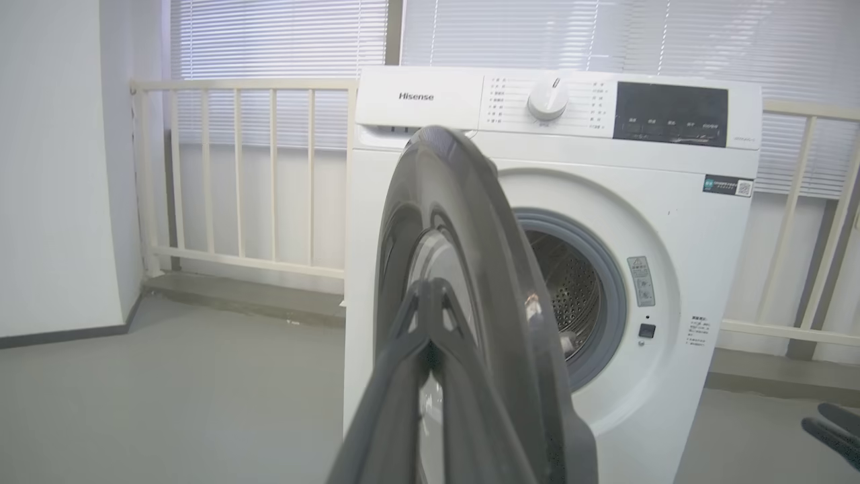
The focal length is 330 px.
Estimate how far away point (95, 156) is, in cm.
114.9
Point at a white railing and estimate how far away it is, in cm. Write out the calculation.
Position in the image: (195, 85)
Endpoints: (244, 79), (244, 266)
Span in the image = 266 − 79 = 187 px
Physical span ≈ 82.5 cm
Distance = focal length × physical span ÷ span in the image = 330 × 82.5 ÷ 187 = 145.6 cm
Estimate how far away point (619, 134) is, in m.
0.466
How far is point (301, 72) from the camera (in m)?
1.322
